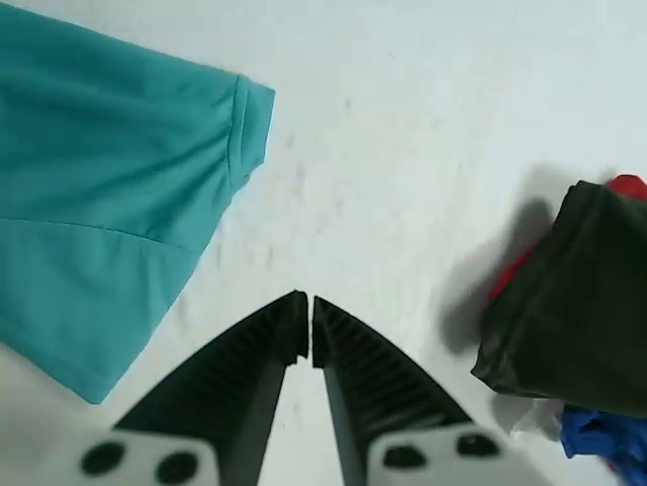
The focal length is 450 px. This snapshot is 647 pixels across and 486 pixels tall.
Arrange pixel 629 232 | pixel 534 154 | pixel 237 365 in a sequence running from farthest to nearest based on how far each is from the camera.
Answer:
1. pixel 534 154
2. pixel 629 232
3. pixel 237 365

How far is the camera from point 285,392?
0.950 ft

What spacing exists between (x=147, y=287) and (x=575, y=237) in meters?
0.26

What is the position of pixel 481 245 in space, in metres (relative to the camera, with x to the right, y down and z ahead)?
(0.102, 0.001, 0.311)

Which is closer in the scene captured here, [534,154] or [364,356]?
[364,356]

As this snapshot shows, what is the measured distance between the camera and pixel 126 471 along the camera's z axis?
0.07m

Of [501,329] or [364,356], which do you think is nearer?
[364,356]

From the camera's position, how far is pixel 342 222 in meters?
0.30

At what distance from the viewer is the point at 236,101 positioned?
0.956 ft

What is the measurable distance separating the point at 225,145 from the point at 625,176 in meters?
0.26

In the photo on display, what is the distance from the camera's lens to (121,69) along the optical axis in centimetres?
28.4

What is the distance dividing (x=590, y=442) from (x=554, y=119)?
210 millimetres

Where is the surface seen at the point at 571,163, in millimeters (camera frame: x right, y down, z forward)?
(168, -56, 322)

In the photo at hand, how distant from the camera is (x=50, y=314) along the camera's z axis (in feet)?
0.89

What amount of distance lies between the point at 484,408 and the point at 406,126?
0.645 ft

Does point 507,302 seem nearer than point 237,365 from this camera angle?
No

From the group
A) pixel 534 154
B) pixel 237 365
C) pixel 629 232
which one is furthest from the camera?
pixel 534 154

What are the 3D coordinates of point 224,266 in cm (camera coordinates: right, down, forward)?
(-6.8, 1.5, 28.9)

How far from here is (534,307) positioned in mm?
265

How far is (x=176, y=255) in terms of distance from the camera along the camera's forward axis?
283mm

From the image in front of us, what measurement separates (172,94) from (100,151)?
5.6 cm

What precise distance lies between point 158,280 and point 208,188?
0.06m

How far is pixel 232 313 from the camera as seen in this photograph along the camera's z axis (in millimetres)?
288
